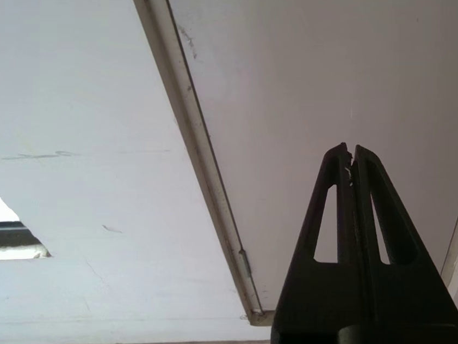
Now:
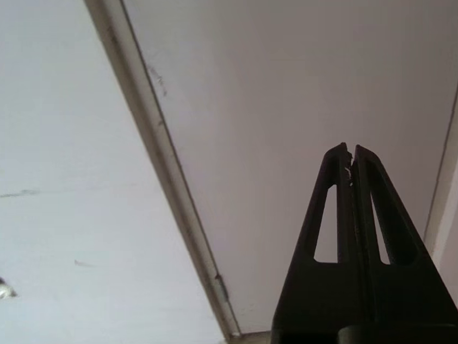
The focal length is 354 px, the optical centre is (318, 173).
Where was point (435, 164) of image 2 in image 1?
out of view
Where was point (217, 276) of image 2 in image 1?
[241, 250]
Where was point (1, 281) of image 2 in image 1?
[38, 242]
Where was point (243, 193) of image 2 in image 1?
[270, 166]
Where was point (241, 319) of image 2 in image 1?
[262, 296]
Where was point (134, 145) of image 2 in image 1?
[162, 111]
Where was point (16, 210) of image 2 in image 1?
[50, 172]
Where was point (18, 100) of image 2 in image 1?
[52, 60]
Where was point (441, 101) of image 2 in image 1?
out of view
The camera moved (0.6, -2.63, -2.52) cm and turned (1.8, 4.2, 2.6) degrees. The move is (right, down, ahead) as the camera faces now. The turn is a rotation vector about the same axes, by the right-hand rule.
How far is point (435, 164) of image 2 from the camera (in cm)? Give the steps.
In image 1: out of view, so can't triangulate
Depth by eye: about 65.5 cm
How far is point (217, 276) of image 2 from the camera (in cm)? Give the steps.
In image 1: (241, 250)
Lens distortion: small
With the camera's turn undone = (241, 250) rotated by (-1.8, -4.2, -2.6) degrees = (217, 267)
Parallax in y = 267 - 276 = -9 px, too small to triangulate
Depth by eye: about 83.3 cm
